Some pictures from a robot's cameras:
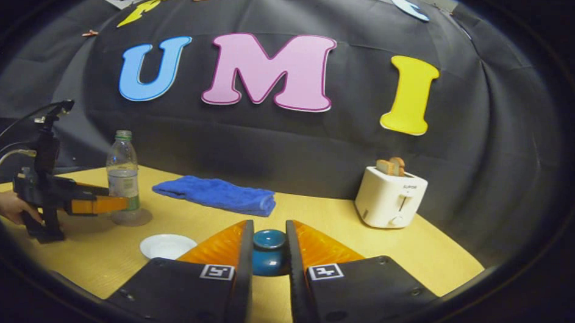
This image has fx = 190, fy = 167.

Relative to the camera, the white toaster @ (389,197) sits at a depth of 14.7 in.
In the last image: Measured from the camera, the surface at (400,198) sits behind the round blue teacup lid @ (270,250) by 10.0 in.
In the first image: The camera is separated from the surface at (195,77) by 19.0 in.
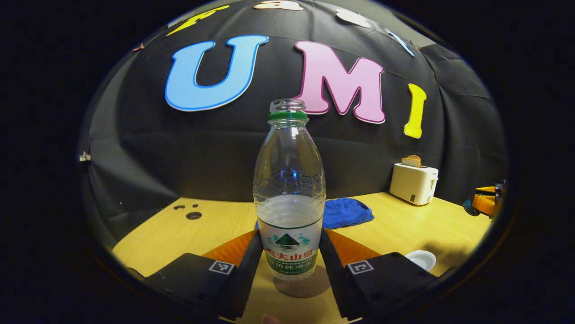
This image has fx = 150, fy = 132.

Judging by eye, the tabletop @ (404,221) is 12.4 in from the camera.
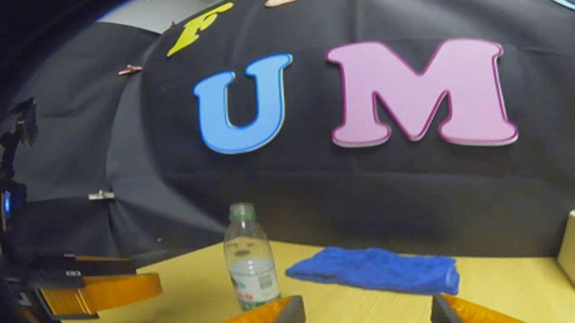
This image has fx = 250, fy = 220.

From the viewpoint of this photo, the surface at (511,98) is 12.5 in away.
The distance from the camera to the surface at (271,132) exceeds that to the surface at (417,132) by 7.9 in.
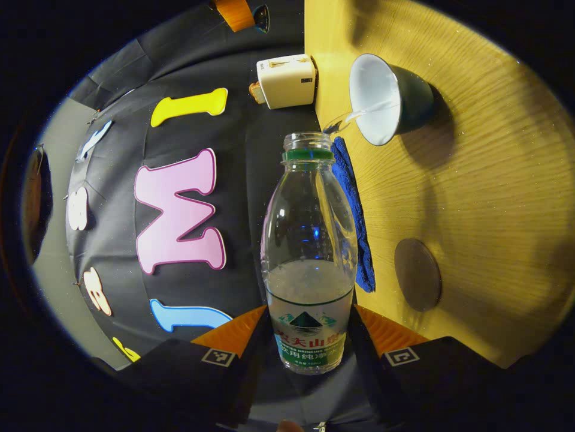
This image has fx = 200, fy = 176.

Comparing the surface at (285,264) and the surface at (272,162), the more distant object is the surface at (272,162).
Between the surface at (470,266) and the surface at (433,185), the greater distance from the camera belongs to the surface at (433,185).
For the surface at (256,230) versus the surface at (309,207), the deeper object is the surface at (256,230).
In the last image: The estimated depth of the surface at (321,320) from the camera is 3.8 in.
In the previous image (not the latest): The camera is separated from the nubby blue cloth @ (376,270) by 16.3 in.
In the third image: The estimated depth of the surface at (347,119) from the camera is 20.5 in.
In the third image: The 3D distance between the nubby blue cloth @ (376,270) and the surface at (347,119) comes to 14.5 in.
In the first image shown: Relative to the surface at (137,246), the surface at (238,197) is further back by 11.6 in.
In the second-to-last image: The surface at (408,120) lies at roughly 17.6 in from the camera.
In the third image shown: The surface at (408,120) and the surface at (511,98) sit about 9.4 in from each other.
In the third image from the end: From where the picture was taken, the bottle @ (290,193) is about 3.8 in away.
